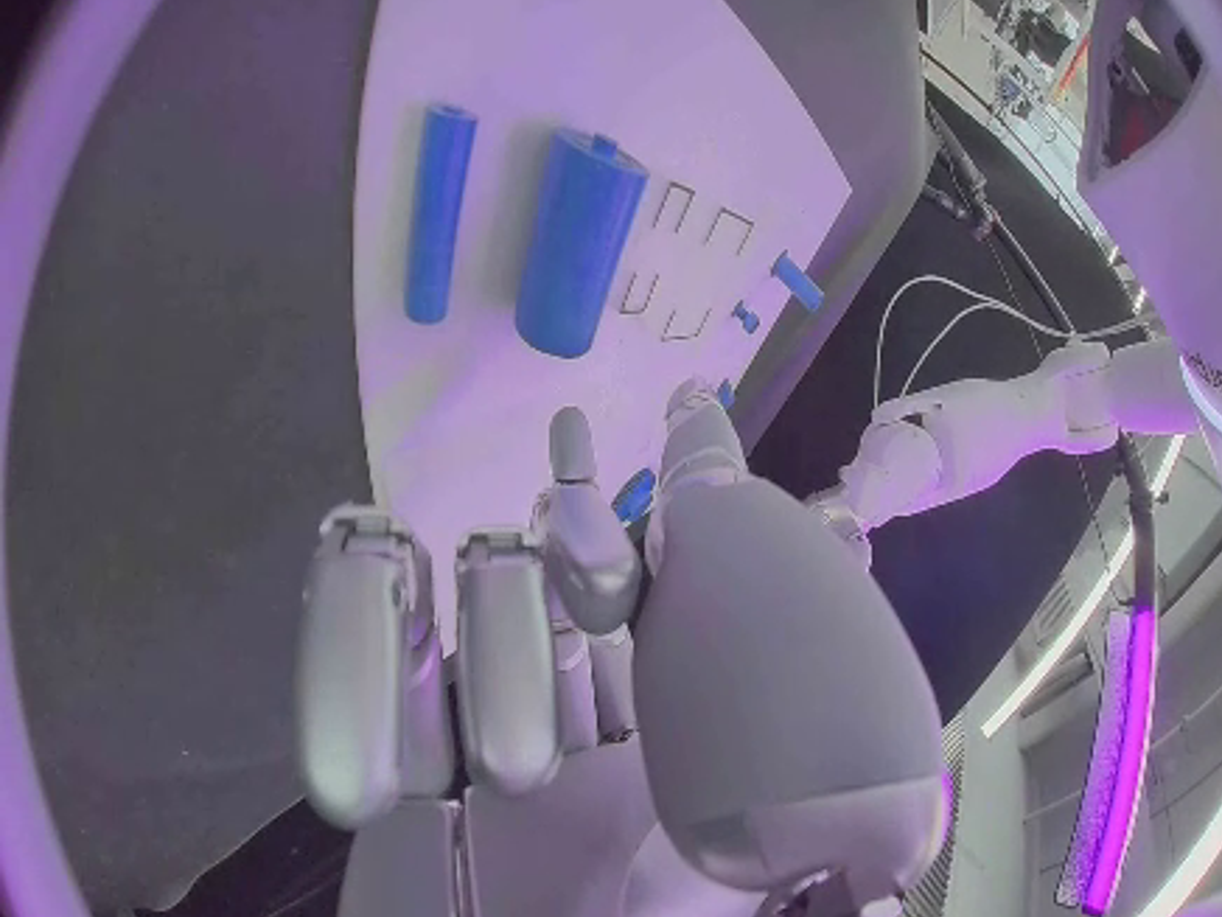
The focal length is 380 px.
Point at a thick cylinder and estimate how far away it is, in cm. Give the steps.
Pixel: (584, 239)
Edges: (555, 353), (603, 137)
Size in the image = √((603 - 555)² + (353 - 137)²) = 221 px
Real size ≈ 6.0 cm
Depth = focal length × real size / size in the image = 380 × 6.0 / 221 = 10.3 cm
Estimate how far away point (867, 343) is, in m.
0.67
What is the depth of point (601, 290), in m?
0.12
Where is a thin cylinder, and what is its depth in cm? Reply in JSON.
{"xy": [441, 208], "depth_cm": 8.1}
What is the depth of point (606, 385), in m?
0.23
